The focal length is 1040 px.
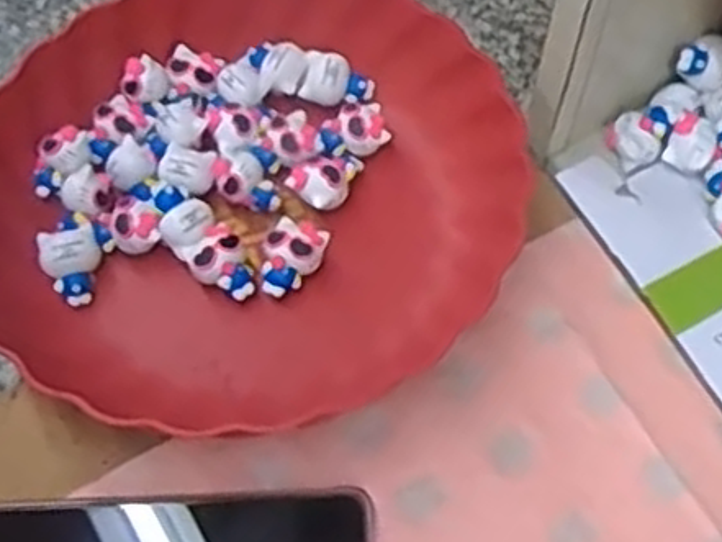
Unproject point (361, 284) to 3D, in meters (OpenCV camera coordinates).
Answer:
(0.000, 0.006, 0.471)

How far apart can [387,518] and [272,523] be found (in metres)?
0.046

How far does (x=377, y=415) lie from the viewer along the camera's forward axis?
435 mm

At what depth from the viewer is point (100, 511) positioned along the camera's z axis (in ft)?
1.358

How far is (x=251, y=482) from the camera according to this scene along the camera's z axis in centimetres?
42.3

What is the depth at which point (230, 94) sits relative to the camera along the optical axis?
0.509 meters

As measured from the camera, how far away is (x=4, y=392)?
451 mm

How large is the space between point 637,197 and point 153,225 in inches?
8.75

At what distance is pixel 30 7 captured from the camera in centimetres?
56.1

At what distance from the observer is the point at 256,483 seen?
1.386ft

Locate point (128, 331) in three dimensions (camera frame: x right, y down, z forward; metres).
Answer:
(-0.103, 0.027, 0.464)

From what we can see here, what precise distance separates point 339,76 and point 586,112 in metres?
0.121

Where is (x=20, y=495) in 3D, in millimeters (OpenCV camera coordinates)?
(-137, 91, 423)

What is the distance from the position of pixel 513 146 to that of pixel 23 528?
0.257 metres

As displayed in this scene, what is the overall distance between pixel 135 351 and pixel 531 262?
0.183 meters

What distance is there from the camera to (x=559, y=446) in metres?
0.443

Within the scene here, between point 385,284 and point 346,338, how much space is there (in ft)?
0.113

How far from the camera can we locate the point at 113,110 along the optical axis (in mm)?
502
